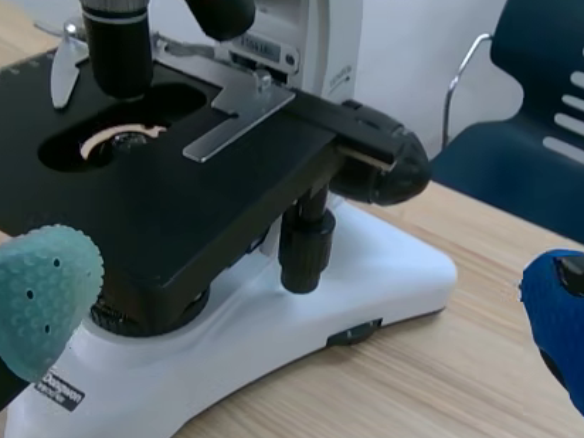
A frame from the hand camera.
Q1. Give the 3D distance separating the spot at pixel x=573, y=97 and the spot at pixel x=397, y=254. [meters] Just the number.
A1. 0.912

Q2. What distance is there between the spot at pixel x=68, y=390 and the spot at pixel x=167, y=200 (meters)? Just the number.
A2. 0.132

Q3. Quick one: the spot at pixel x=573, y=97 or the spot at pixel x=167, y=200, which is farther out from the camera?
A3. spot at pixel x=573, y=97

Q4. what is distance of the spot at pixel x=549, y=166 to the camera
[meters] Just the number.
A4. 1.127

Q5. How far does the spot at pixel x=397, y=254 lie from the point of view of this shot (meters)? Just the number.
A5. 0.374

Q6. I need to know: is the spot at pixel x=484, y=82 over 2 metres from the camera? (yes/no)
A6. No.

